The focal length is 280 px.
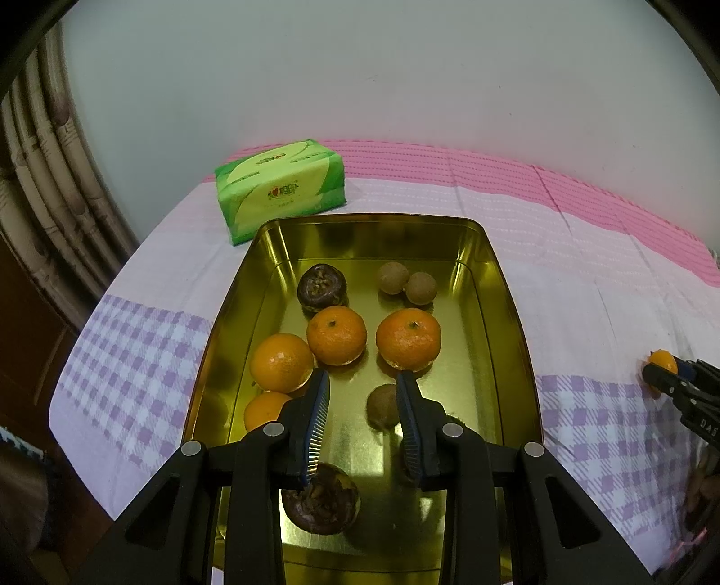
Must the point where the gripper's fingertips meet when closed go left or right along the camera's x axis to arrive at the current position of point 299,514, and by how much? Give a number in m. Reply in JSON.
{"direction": "left", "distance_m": 0.030}

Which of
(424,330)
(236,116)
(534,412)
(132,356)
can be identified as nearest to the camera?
(534,412)

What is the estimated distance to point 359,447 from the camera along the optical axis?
0.488 feet

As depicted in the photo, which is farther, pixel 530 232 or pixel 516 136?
pixel 516 136

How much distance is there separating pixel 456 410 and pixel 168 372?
0.714 ft

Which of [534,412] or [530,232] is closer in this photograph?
[534,412]

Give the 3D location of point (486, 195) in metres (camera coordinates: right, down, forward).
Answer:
(0.159, -0.138, 0.307)

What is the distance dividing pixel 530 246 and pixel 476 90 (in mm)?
281

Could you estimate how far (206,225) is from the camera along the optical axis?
298 millimetres

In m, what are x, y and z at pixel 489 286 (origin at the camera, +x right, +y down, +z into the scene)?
(0.090, -0.012, 0.180)

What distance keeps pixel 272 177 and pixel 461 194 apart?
220mm

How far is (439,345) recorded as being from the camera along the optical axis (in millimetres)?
162

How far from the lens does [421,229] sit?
209 mm

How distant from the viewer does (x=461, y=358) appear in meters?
0.180

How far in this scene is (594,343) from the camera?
6.93 inches

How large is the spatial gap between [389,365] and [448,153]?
1.209ft

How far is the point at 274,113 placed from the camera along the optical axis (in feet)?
1.333

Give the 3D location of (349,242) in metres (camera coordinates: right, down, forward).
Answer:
(-0.009, -0.051, 0.225)

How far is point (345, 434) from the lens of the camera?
15.4 cm

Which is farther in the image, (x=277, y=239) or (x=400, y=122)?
(x=400, y=122)

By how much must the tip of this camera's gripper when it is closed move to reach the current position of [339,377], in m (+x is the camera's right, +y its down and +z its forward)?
(-0.014, 0.013, 0.047)

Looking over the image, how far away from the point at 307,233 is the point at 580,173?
50.3 cm

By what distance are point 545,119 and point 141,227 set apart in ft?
3.860

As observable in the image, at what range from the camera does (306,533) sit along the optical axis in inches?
4.55

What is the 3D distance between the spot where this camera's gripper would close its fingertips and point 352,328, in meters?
0.043

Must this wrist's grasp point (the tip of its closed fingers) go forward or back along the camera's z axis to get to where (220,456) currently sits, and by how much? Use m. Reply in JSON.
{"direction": "back", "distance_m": 0.064}

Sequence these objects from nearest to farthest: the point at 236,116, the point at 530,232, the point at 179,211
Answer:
the point at 530,232 → the point at 179,211 → the point at 236,116
